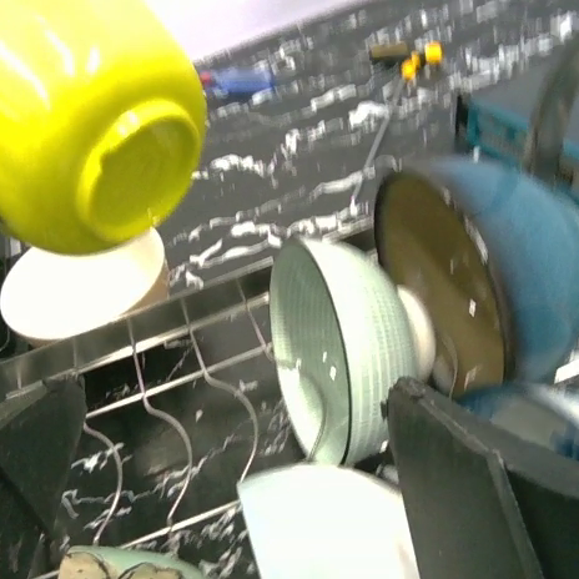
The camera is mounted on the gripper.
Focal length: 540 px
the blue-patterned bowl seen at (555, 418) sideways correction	0.105 m to the right
